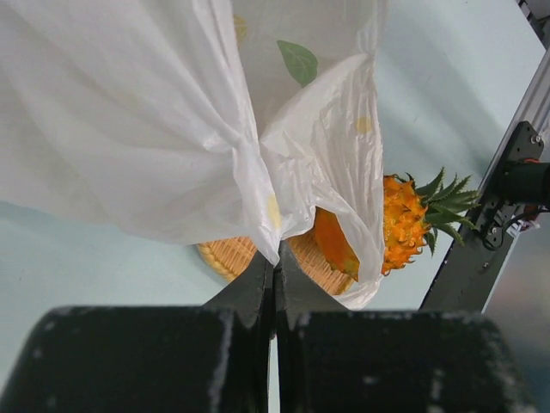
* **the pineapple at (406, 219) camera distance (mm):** 301
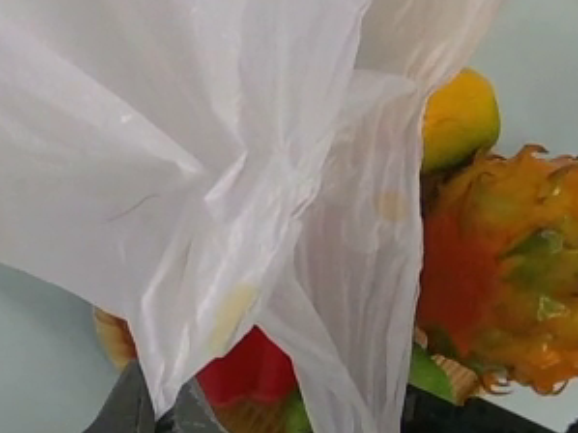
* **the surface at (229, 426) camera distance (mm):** 322
